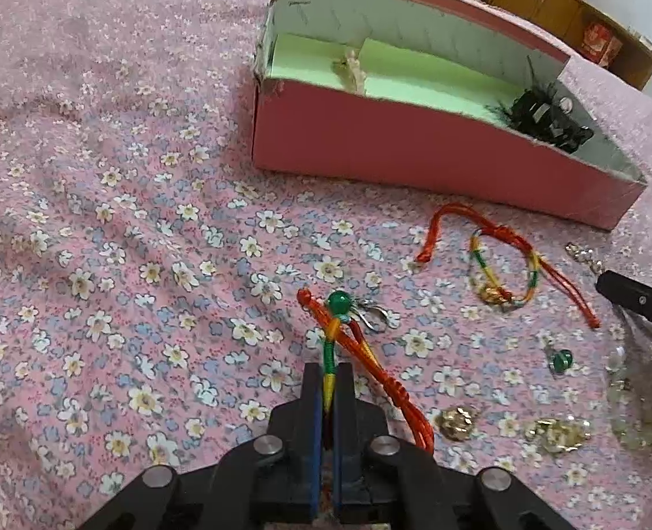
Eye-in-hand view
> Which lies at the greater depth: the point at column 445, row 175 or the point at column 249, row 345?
The point at column 445, row 175.
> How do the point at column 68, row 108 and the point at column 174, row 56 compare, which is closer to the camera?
The point at column 68, row 108.
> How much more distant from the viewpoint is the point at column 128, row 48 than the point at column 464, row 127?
Around 8.9 cm.
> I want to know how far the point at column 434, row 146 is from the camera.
Around 15.1 cm.
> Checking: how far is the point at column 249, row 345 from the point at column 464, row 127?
Around 12.7 cm.
